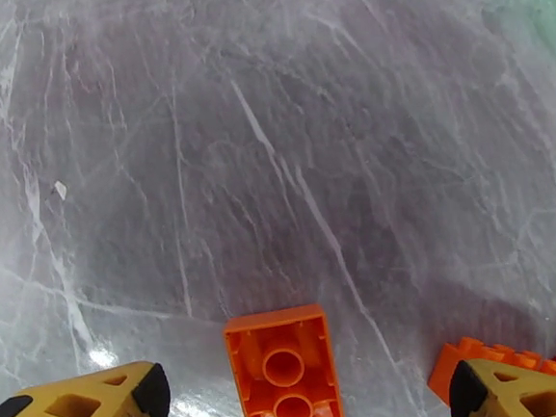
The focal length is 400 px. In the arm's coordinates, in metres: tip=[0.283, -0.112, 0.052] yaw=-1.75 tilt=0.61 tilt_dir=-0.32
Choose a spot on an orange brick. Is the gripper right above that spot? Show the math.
Orange brick: at (281, 361)
Spot straight below the gripper: (310, 351)
Gap right in the picture ≈ -0.008 m
Gap up in the picture ≈ -0.004 m
Picture right, in the arm's axes = (cos(yaw), sin(yaw)) = (cos(-1.75), sin(-1.75)) = (-0.178, -0.984)
Picture up, in the arm's axes = (-sin(yaw), cos(yaw)) = (0.984, -0.178)
Move = gap right × picture right + gap up × picture up = -0.008 × (-0.178, -0.984) + (-0.004) × (0.984, -0.178) = (-0.003, 0.009) m
Goal = tip + move = (0.283, -0.112) + (-0.003, 0.009) = (0.280, -0.103) m
Length of the move = √((-0.003)² + 0.009²) = 0.009 m
Lined up (within 0.02 m)? 0.009 < 0.02, so yes
